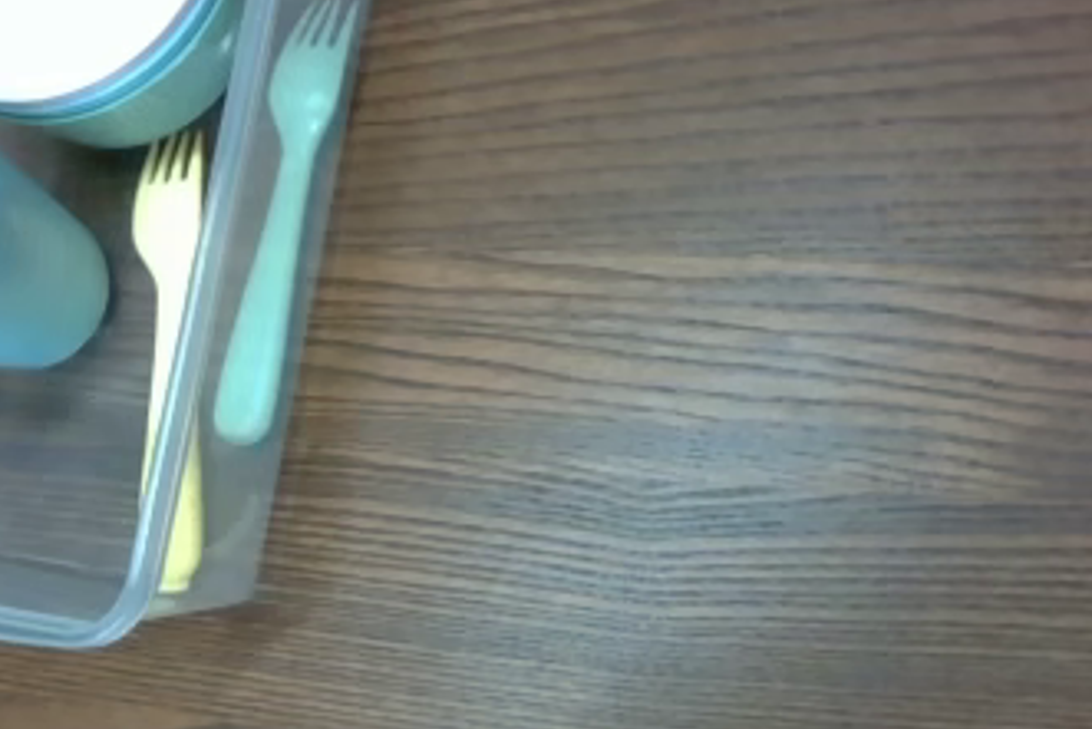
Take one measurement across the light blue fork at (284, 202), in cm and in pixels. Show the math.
Real size ≈ 13.5 cm
Endpoints: (236, 444), (325, 1)
Size in the image = √((325 - 236)² + (444 - 1)²) = 452 px
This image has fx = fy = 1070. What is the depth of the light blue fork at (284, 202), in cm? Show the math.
Distance from the camera = focal length × real size / size in the image = 1070 × 13.5 / 452 = 32.0 cm
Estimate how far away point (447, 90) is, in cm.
36.6
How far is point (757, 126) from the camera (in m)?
0.342
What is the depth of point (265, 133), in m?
0.284
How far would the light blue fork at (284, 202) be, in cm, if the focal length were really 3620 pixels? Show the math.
Distance from the camera = focal length × real size / size in the image = 3620 × 13.5 / 452 = 108.1 cm
